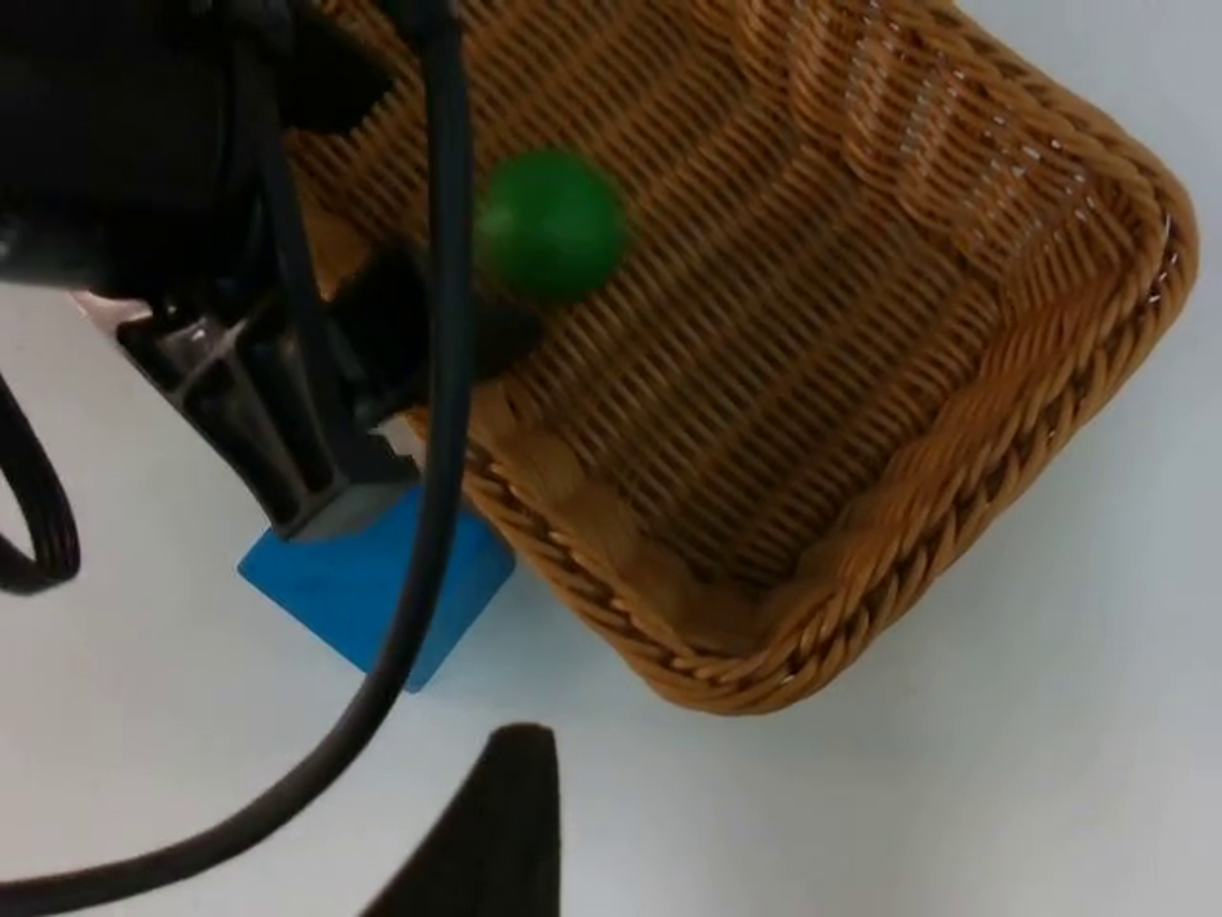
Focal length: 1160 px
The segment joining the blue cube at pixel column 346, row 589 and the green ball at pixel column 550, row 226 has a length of 5 in.
